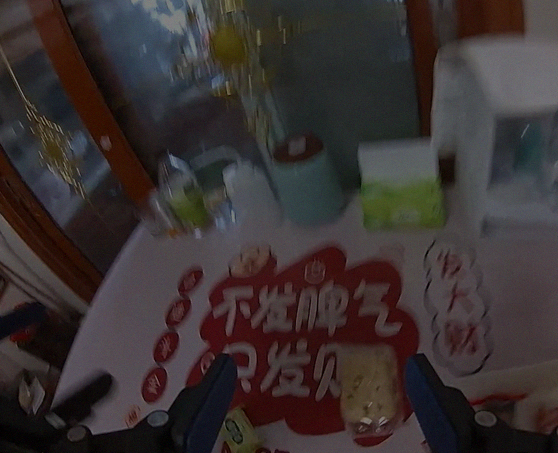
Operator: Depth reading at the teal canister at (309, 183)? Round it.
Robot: around 48 centimetres
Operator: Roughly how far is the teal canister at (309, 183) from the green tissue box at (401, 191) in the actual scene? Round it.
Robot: around 14 centimetres
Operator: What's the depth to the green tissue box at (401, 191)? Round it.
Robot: around 43 centimetres
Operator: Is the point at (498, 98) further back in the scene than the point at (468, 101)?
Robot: no
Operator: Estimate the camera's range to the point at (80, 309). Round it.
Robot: around 134 centimetres
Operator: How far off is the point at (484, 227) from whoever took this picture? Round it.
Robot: around 35 centimetres
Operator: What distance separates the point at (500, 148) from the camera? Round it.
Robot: around 27 centimetres
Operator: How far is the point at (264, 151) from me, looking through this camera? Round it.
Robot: around 58 centimetres
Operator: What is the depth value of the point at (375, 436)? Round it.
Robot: around 25 centimetres
